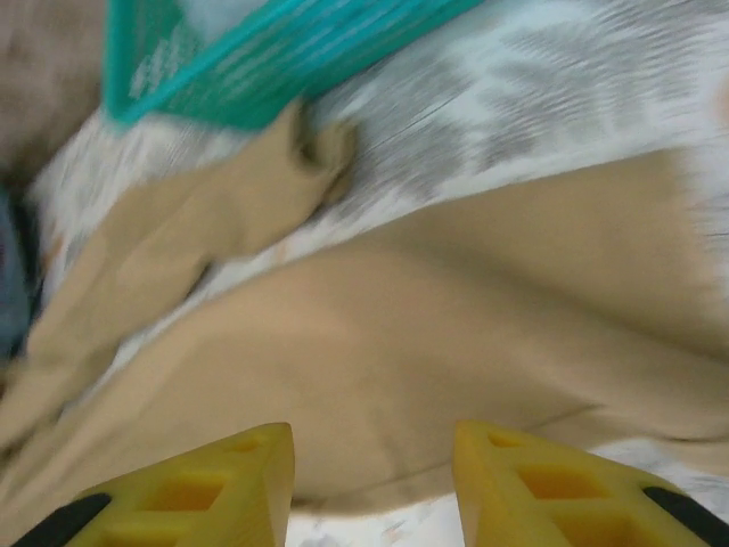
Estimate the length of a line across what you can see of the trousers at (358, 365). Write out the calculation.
True span ~ 25.3 cm
Opposite edges: (338, 123), (370, 511)
Span in pixels = sqrt((370 - 338)**2 + (511 - 123)**2) = 389 px
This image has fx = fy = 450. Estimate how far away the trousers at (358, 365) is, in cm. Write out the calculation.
Depth = focal length * true span / span in pixels = 450 * 25.3 / 389 = 29.3 cm
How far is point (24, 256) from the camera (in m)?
0.584
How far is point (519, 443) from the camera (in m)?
0.078
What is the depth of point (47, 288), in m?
0.568
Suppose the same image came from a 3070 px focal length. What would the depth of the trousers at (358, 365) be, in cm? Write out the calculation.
Depth = focal length * true span / span in pixels = 3070 * 25.3 / 389 = 199.7 cm
